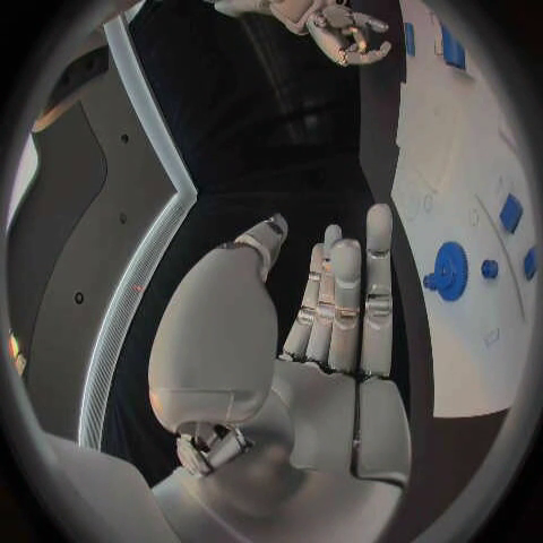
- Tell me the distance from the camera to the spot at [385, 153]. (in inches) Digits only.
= 12.5
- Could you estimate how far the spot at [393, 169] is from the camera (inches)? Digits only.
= 11.2
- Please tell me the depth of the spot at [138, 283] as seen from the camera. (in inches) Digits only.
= 33.0
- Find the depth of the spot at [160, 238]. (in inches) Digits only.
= 39.3
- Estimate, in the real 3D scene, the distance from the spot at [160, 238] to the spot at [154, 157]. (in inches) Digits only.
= 26.2
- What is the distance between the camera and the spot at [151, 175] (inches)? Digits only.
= 39.0
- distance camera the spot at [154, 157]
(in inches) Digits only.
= 39.6
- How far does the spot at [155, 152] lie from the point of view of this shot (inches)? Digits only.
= 39.7
